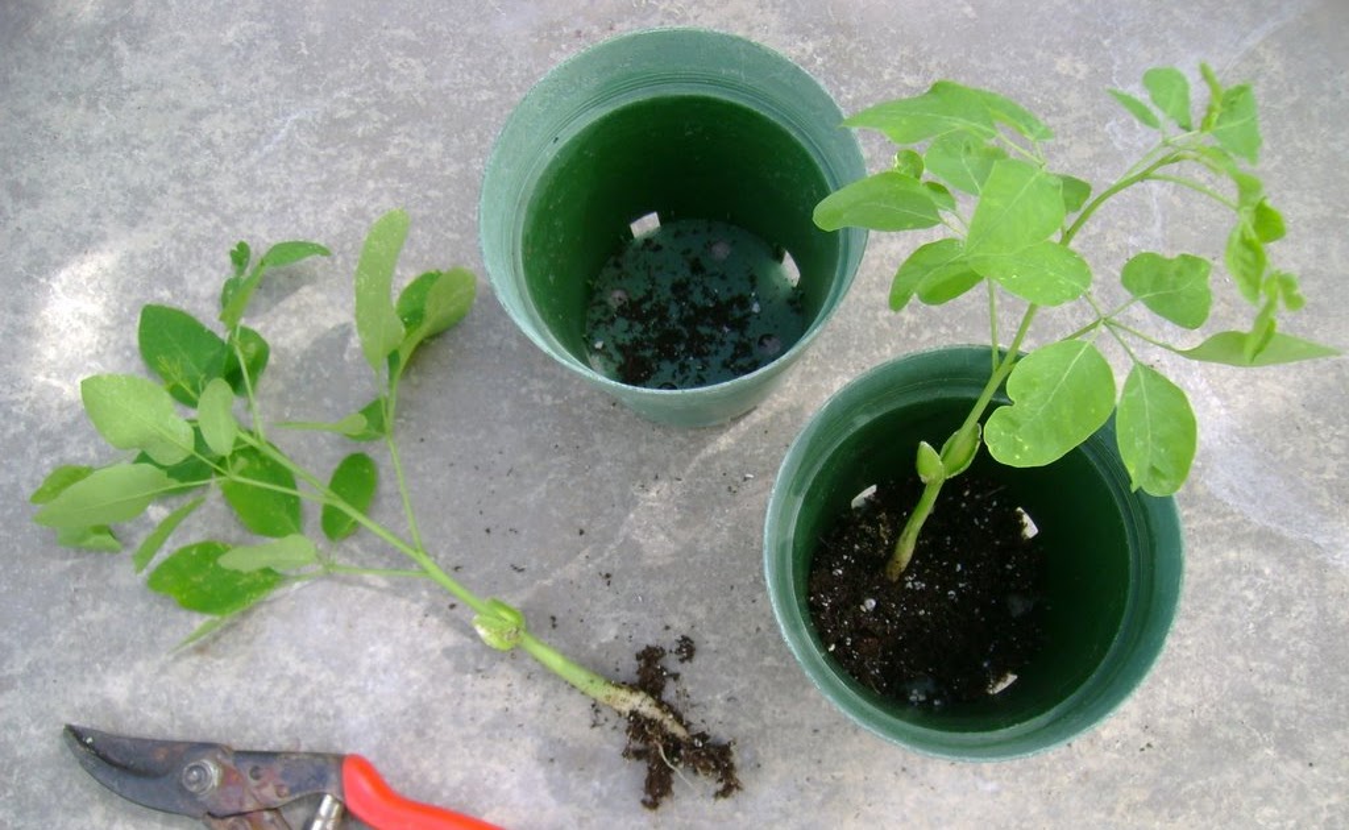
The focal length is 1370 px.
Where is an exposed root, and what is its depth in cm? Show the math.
Location: (672, 739)
Edge pixels: (636, 655), (714, 796)
Apparent size = sqrt((714 - 636)^2 + (796 - 655)^2) = 161 px
Real size ≈ 6.5 cm
Depth = focal length * real size / apparent size = 1370 * 6.5 / 161 = 55.3 cm
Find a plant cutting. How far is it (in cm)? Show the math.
Location: (274, 492)
Edge pixels: (91, 378), (738, 783)
Apparent size = sqrt((738 - 91)^2 + (783 - 378)^2) = 763 px
Real size ≈ 30.8 cm
Depth = focal length * real size / apparent size = 1370 * 30.8 / 763 = 55.3 cm
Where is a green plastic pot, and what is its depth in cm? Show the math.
Location: (1075, 542)
Edge pixels: (804, 432), (1144, 671)
Apparent size = sqrt((1144 - 804)^2 + (671 - 432)^2) = 416 px
Real size ≈ 14.4 cm
Depth = focal length * real size / apparent size = 1370 * 14.4 / 416 = 47.4 cm
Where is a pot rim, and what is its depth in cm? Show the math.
Location: (864, 702)
Edge pixels: (780, 472), (1140, 681)
Apparent size = sqrt((1140 - 780)^2 + (681 - 472)^2) = 416 px
Real size ≈ 13.8 cm
Depth = focal length * real size / apparent size = 1370 * 13.8 / 416 = 45.4 cm
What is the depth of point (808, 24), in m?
0.626
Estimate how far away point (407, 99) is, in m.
0.624
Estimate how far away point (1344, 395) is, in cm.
58.2
